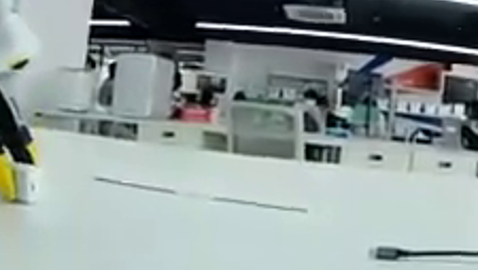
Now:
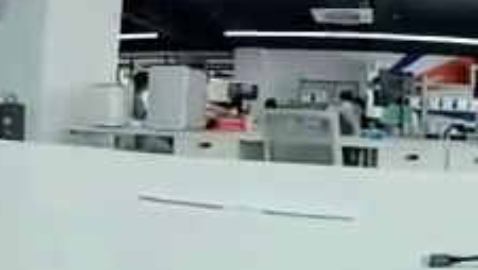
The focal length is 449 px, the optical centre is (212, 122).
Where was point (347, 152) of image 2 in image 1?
[310, 148]
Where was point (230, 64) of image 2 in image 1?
[200, 56]
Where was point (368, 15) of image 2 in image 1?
[341, 16]
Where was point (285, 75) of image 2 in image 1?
[254, 70]
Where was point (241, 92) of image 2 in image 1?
[210, 84]
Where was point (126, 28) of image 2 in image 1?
[98, 14]
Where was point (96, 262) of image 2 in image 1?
[52, 239]
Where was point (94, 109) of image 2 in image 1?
[60, 93]
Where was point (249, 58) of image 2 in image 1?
[219, 51]
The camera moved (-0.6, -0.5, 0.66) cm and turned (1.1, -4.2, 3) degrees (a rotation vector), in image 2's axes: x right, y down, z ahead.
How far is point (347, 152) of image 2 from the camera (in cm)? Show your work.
Match in image 1: (310, 148)
Lens distortion: small
With the camera's turn undone = (310, 148) rotated by (-1.1, 4.2, -3) degrees = (347, 151)
Parallax in y = 151 - 152 = -1 px, too small to triangulate
Depth ≈ 258.1 cm
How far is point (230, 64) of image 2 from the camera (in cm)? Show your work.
Match in image 1: (200, 56)
Lens distortion: small
With the camera's turn undone = (200, 56) rotated by (-1.1, 4.2, -3) degrees = (230, 65)
Parallax in y = 65 - 64 = 1 px, too small to triangulate
Depth ≈ 556.9 cm
